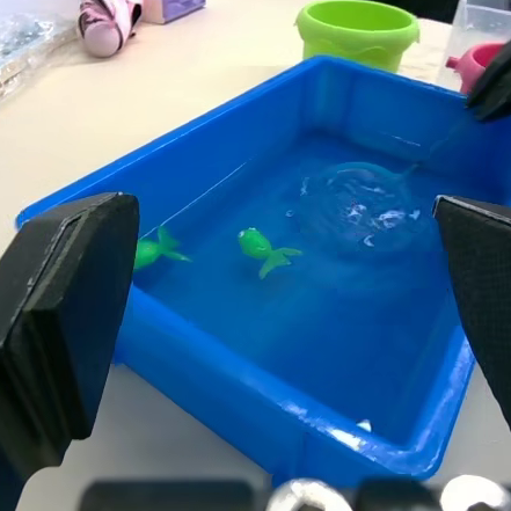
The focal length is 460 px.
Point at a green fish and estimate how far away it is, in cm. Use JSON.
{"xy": [254, 243], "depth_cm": 29.3}
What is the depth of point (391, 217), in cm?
32.8
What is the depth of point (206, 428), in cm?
21.8
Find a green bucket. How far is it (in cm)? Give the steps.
Position in the image: (370, 33)
Edge pixels: (297, 23), (415, 41)
Apparent size = √((415 - 297)² + (41 - 23)²) = 119 px
Physical size ≈ 11.4 cm
Depth = focal length × physical size / apparent size = 460 × 11.4 / 119 = 44.1 cm
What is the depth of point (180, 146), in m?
0.276
